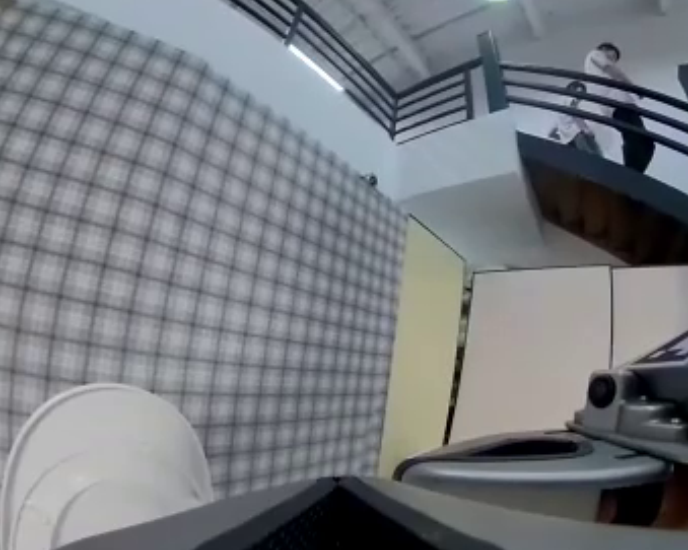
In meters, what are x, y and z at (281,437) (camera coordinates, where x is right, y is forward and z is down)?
(-0.183, 0.814, 0.479)

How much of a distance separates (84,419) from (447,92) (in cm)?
344.1

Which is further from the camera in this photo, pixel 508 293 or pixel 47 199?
pixel 508 293

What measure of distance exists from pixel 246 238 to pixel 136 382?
1.472 ft

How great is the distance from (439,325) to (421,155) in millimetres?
1681

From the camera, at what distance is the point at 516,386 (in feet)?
5.33

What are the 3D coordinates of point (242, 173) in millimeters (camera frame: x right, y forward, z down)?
(-273, 806, -283)

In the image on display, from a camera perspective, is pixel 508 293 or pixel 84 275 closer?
pixel 84 275

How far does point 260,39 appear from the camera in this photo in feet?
5.84

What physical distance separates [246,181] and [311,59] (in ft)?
6.77

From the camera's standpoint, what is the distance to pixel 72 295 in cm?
48.1

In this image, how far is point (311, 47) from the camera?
2.26m

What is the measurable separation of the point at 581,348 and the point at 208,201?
75.29 inches

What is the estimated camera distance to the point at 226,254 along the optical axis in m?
0.75

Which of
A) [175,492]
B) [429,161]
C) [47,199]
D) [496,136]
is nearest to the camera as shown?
[175,492]

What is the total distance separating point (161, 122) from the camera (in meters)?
0.64

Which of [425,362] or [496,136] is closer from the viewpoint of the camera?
[425,362]

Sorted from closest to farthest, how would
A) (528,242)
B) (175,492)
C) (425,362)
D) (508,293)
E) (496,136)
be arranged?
(175,492)
(425,362)
(508,293)
(496,136)
(528,242)

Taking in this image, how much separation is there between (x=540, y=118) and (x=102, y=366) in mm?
2941

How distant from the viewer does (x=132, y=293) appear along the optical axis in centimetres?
56.8

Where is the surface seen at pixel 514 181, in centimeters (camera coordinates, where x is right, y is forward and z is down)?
(128.4, 217.3, -72.6)

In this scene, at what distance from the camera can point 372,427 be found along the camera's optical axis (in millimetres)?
1148

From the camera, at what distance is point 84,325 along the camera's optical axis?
49.0cm
